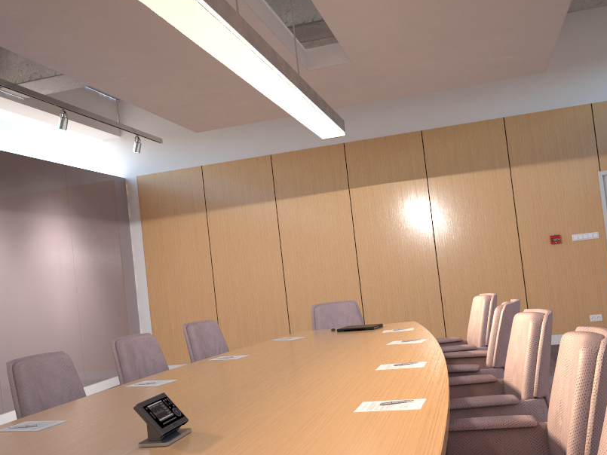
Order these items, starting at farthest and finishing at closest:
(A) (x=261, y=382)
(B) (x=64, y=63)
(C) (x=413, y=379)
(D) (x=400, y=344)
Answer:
(B) (x=64, y=63), (D) (x=400, y=344), (A) (x=261, y=382), (C) (x=413, y=379)

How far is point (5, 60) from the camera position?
25.2ft

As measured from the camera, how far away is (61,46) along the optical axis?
4907mm

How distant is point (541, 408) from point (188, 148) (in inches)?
313

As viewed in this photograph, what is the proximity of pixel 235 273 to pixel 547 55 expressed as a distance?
17.2ft

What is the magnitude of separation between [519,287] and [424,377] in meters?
6.36

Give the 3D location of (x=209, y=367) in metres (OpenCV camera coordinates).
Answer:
(-0.57, 0.84, 3.99)

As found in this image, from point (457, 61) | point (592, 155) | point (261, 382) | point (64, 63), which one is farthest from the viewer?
point (592, 155)

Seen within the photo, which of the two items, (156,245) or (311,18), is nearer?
(311,18)

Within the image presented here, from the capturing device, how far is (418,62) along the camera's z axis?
6.28 metres

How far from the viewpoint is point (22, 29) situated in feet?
14.9

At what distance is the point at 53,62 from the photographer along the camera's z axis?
5206mm

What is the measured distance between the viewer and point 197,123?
766 centimetres

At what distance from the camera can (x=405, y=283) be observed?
9.15 m

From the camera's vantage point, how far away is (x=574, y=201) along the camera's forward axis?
28.4 feet

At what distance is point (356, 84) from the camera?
22.2 feet

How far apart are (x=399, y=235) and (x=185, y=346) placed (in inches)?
141

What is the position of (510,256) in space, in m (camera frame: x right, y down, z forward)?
(2.72, 0.38, 8.81)

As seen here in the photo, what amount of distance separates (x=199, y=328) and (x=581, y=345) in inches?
154

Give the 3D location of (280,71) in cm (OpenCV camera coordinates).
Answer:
(-13, -91, 392)

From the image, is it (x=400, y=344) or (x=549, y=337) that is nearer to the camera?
(x=549, y=337)

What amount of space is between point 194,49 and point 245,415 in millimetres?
3577

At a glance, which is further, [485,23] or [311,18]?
[311,18]
